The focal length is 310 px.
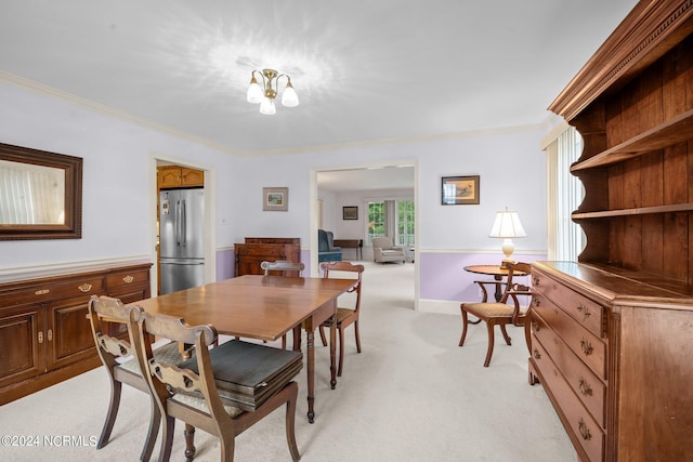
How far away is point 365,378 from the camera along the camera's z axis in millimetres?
2377

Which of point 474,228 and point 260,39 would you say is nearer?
point 260,39

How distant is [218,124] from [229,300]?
2573 mm

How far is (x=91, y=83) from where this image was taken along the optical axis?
2.55m

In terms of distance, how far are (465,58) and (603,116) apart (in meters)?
0.97

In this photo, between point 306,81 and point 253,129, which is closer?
point 306,81

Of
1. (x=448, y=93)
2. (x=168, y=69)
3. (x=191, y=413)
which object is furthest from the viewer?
(x=448, y=93)

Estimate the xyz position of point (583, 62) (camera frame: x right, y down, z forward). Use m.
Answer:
(1.77, -1.26, 2.30)

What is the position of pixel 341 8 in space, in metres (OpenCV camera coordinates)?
(-0.03, -1.23, 1.70)

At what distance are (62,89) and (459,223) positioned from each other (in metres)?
4.35

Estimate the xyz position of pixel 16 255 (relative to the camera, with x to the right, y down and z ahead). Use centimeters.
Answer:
(-260, 20, 242)

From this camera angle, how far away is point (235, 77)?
2504 millimetres

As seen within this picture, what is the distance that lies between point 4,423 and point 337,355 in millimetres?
2204

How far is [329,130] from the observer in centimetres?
390

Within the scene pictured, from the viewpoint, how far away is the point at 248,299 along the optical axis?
1.92 m

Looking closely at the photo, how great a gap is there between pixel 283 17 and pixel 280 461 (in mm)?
2410

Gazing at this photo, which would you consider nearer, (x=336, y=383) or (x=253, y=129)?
(x=336, y=383)

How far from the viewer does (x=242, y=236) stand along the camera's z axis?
16.6ft

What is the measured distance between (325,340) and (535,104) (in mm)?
3162

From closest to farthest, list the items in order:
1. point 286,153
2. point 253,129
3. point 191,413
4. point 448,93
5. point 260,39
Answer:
point 191,413 < point 260,39 < point 448,93 < point 253,129 < point 286,153

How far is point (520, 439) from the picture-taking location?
1694 millimetres

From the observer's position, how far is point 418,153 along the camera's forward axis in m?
4.24

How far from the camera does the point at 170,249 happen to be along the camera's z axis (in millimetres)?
4656
